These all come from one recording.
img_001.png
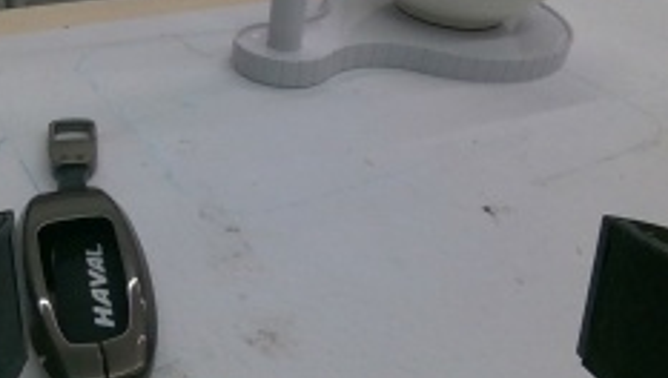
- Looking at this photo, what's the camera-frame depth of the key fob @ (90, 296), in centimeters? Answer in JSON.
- {"value_cm": 17.8}
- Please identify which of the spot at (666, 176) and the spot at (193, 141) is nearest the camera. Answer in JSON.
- {"value": "spot at (193, 141)"}
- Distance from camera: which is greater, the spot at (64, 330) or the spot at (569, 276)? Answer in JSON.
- {"value": "spot at (569, 276)"}
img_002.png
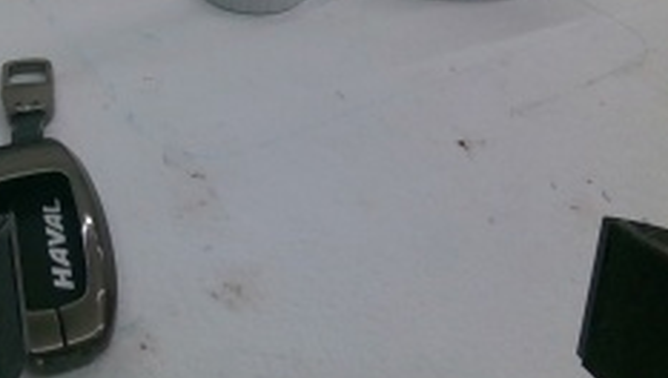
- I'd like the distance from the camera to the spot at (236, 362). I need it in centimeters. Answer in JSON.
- {"value_cm": 17.4}
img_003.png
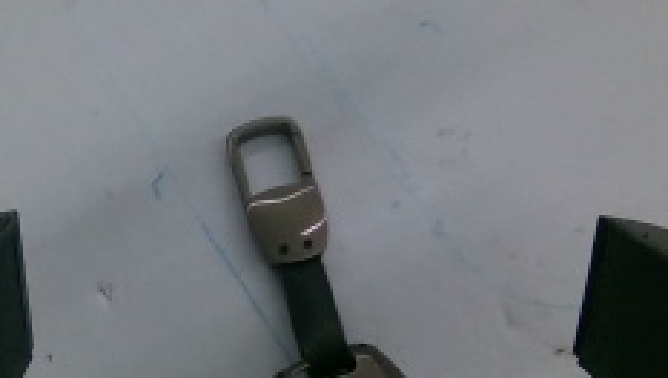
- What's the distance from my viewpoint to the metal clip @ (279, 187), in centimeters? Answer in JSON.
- {"value_cm": 16.4}
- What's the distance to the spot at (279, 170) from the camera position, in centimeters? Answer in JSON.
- {"value_cm": 17.2}
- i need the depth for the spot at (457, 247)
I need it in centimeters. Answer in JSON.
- {"value_cm": 17.0}
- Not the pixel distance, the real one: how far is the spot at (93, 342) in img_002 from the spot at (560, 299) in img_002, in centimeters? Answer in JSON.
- {"value_cm": 15.0}
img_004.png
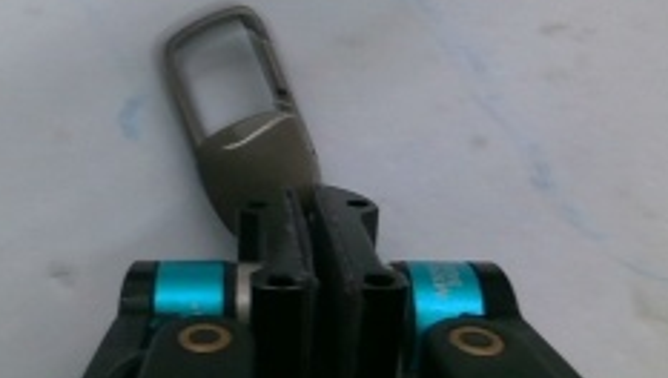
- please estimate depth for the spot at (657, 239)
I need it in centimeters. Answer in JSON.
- {"value_cm": 11.8}
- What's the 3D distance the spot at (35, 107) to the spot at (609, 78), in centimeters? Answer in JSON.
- {"value_cm": 10.7}
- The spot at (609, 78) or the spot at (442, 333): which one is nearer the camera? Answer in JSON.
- {"value": "spot at (442, 333)"}
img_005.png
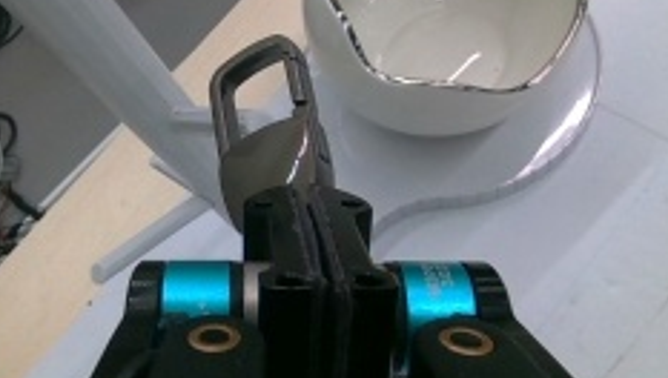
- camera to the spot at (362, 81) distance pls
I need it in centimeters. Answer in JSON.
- {"value_cm": 29.6}
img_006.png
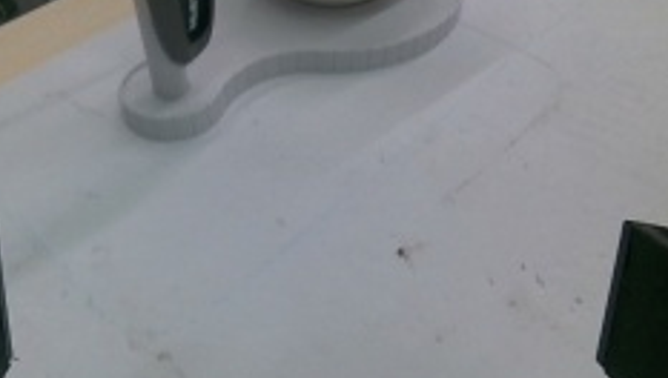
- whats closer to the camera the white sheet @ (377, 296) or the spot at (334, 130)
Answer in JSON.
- {"value": "white sheet @ (377, 296)"}
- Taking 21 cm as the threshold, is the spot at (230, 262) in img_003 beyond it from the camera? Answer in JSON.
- {"value": false}
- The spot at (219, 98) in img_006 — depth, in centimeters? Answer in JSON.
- {"value_cm": 33.3}
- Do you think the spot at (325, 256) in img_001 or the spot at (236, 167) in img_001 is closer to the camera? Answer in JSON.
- {"value": "spot at (325, 256) in img_001"}
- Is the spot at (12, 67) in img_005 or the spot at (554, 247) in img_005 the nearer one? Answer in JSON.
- {"value": "spot at (554, 247) in img_005"}
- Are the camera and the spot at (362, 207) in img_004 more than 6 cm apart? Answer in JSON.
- {"value": true}
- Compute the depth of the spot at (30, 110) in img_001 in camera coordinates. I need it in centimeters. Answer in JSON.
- {"value_cm": 28.0}
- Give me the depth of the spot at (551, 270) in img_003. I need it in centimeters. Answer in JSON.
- {"value_cm": 17.0}
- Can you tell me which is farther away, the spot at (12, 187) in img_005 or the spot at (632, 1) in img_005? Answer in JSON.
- {"value": "spot at (12, 187) in img_005"}
